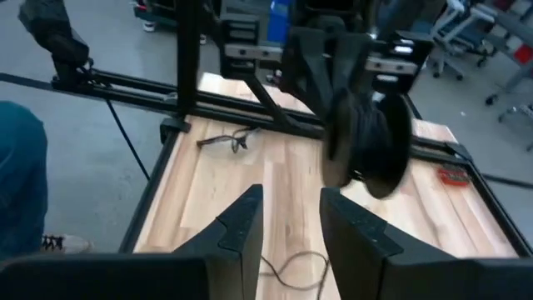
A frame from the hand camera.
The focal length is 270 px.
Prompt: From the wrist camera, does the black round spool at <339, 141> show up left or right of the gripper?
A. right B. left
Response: A.

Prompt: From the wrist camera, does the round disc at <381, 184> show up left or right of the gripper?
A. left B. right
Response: B.

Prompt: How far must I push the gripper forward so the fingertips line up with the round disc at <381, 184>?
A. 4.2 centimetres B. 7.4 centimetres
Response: A.

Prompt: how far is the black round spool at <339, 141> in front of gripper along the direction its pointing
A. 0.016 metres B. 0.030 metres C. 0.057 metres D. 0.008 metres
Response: C.

